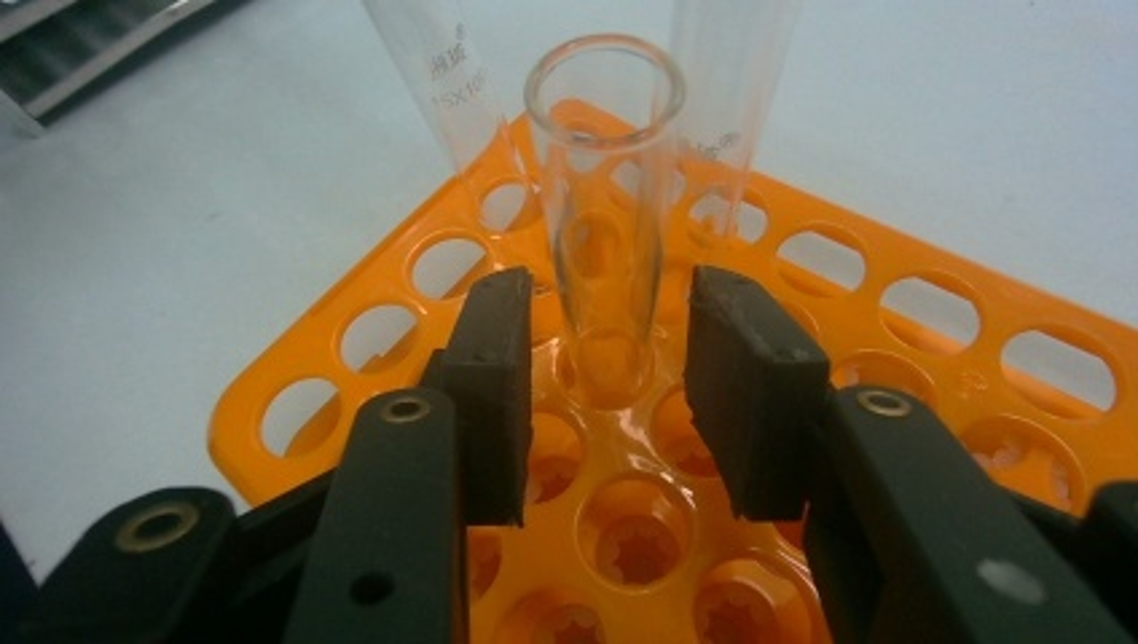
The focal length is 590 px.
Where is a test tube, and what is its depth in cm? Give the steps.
Position in the image: (444, 60)
Edge pixels: (427, 119), (489, 87)
Size in the image = sqrt((489 - 427)^2 + (119 - 87)^2) = 70 px
Physical size: about 1.3 cm
Distance = focal length * physical size / size in the image = 590 * 1.3 / 70 = 11.0 cm
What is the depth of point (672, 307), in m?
0.112
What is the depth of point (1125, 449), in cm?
9.5
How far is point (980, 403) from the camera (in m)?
0.102
